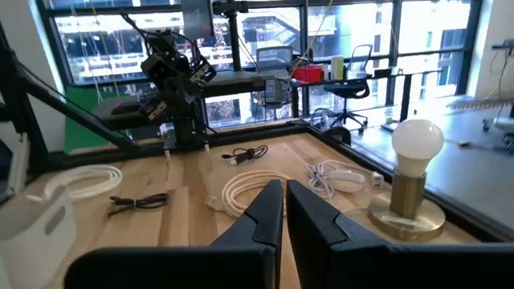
Find which of the white bulb at (418, 137) and the lamp at (405, 215) is closer to the robot's fingertips.
the white bulb
